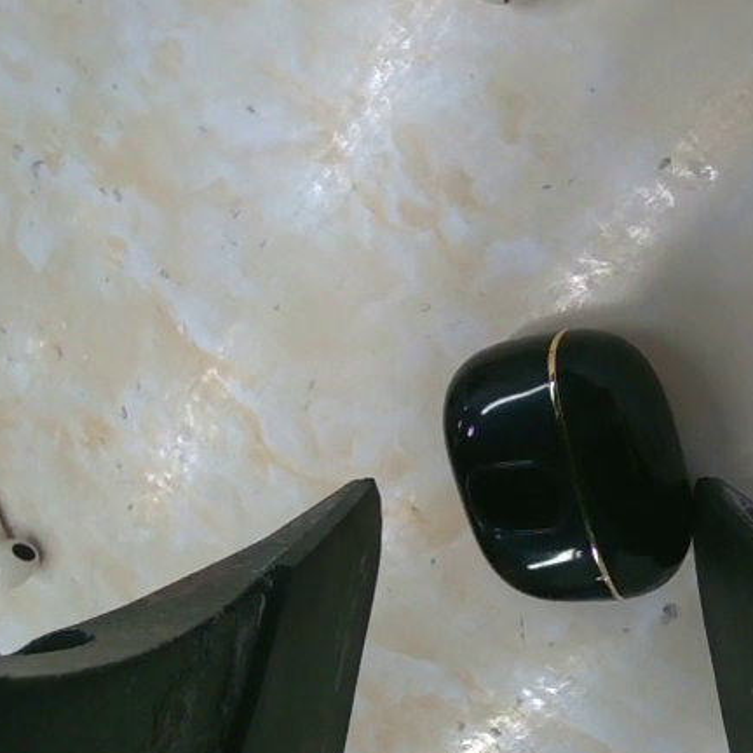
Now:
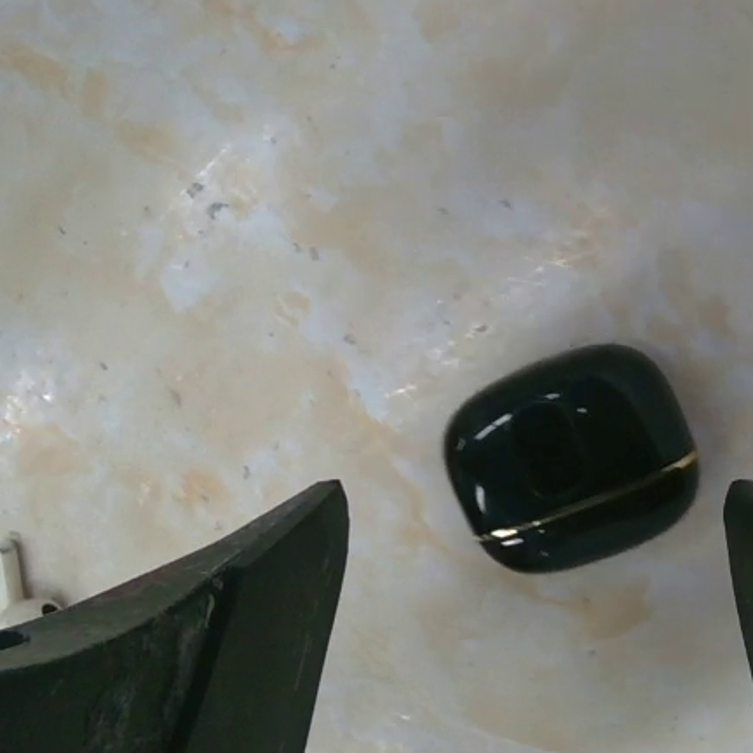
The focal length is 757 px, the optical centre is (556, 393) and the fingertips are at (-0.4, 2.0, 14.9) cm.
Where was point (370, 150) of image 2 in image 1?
[131, 80]
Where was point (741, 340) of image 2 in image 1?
[491, 213]
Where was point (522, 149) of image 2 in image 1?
[249, 46]
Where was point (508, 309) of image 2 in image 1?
[278, 219]
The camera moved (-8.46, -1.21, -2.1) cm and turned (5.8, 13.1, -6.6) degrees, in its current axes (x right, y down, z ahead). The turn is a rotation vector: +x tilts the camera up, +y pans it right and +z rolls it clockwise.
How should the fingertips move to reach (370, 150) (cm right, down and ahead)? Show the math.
Match in image 1: (131, 80)
Lens distortion: small
With the camera's turn undone = (131, 80) rotated by (-5.8, -13.1, 6.6) degrees = (-65, 60)
Shift in x = -65 - 370 = -435 px
Pixels from centre = -65 - 556 = -621 px
Depth = (focal length · move right - pixels from centre · move ahead) / shift = (757 · (-8.46) - (-621) · (-2.1)) / (-435) = (-6404.22 - 1304.1) / (-435) = -7708.32 / (-435) = 17.7 cm
Right of the camera = (x - centre x) · depth / focal length = (370 - 556) · 17.7 / 757 = -4.3 cm
Down from the camera = (y - centre y) · depth / focal length = (150 - 393) · 17.7 / 757 = -5.7 cm
From the fingertips = (right, down, depth) - fingertips = (-4.3, -5.7, 17.7) - (-0.4, 2.0, 14.9) = (-3.9, -7.7, 2.8) cm
Is that point where the fingertips would close? no
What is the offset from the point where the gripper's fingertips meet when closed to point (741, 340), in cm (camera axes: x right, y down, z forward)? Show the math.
Match in image 1: (491, 213)
Lens distortion: small
With the camera's turn undone = (491, 213) rotated by (-5.8, -13.1, 6.6) degrees = (331, 270)
Shift in x = 331 - 741 = -410 px
Pixels from centre = 331 - 556 = -225 px
Depth = (focal length · move right - pixels from centre · move ahead) / shift = (757 · (-8.46) - (-225) · (-2.1)) / (-410) = (-6404.22 - 472.5) / (-410) = -6876.72 / (-410) = 16.8 cm
Right of the camera = (x - centre x) · depth / focal length = (741 - 556) · 16.8 / 757 = 4.1 cm
Down from the camera = (y - centre y) · depth / focal length = (340 - 393) · 16.8 / 757 = -1.2 cm
From the fingertips = (right, down, depth) - fingertips = (4.1, -1.2, 16.8) - (-0.4, 2.0, 14.9) = (4.5, -3.2, 1.9) cm
Is that point where the fingertips would close? no
